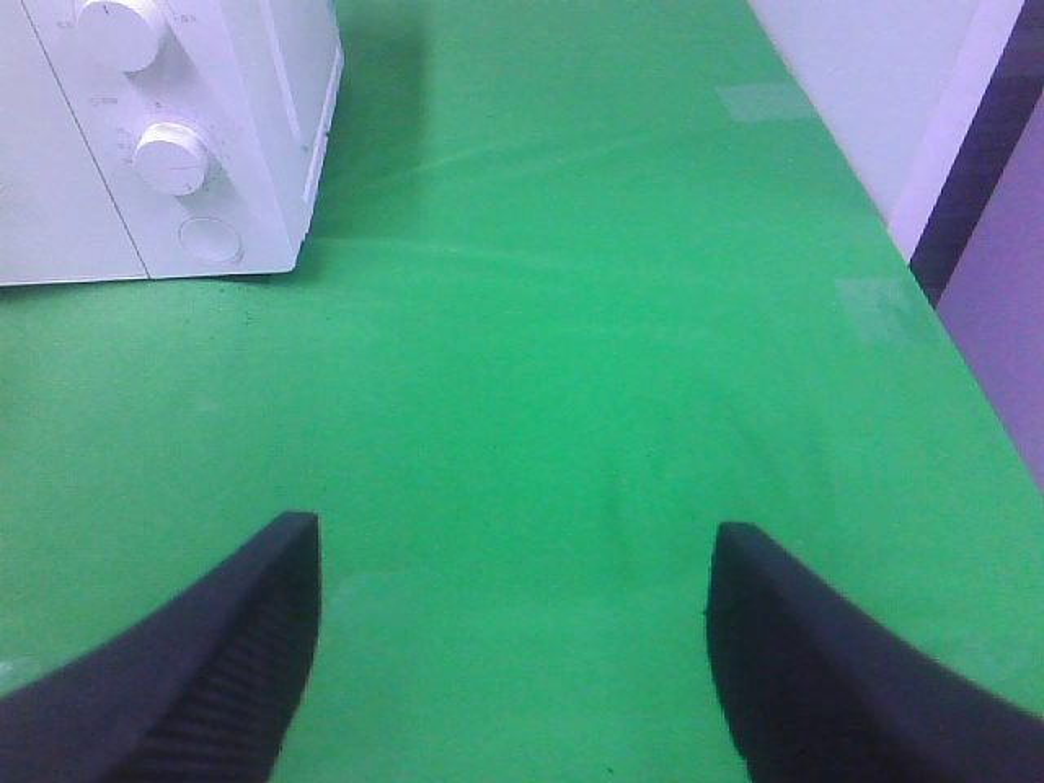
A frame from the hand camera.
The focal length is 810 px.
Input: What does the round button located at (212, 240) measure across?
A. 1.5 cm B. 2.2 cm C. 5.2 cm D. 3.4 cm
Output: D
